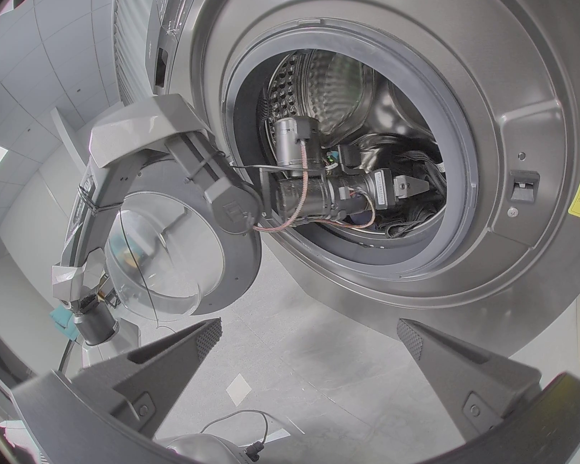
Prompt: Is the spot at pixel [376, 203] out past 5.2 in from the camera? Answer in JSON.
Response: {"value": true}

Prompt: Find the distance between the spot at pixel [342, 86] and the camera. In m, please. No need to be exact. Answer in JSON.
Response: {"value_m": 0.34}

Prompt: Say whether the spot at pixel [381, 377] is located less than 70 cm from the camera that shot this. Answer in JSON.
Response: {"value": true}

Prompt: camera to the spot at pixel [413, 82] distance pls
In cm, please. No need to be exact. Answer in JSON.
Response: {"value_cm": 7}

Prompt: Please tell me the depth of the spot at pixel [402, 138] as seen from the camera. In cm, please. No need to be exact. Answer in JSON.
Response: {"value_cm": 33}

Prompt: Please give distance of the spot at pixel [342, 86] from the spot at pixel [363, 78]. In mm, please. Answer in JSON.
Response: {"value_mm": 59}

